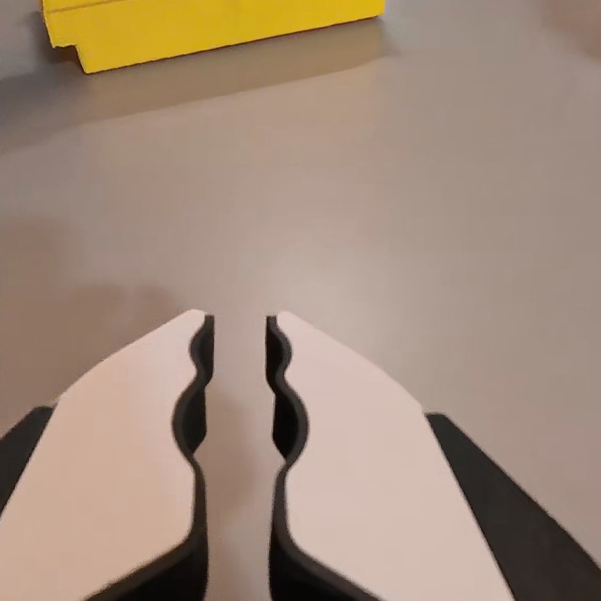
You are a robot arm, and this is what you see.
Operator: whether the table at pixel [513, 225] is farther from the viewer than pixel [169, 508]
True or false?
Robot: true
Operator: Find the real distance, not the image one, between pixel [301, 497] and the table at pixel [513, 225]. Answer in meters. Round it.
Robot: around 0.27 meters
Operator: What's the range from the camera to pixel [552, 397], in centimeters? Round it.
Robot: around 24 centimeters
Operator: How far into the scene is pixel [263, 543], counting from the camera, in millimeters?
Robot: around 186 millimeters
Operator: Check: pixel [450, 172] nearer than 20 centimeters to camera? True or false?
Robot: false
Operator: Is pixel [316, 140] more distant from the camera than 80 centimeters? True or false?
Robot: false
